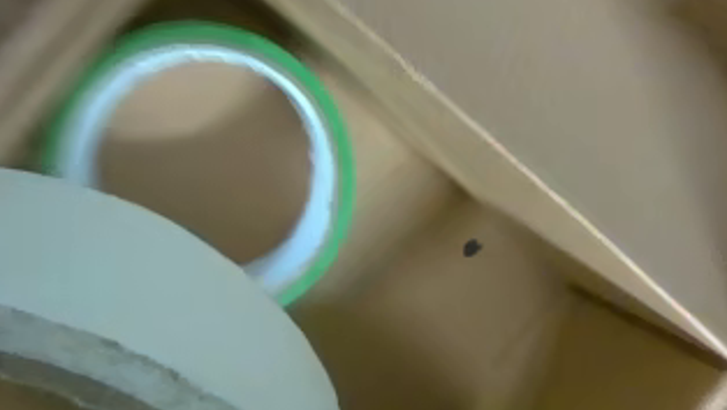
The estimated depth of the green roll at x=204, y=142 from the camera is 0.27 m.
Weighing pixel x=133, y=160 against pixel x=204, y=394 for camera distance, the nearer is pixel x=204, y=394.
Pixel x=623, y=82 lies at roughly 0.23 m from the camera.
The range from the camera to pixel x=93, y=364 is 0.06 m.
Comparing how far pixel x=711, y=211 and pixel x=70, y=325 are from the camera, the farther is pixel x=711, y=211.
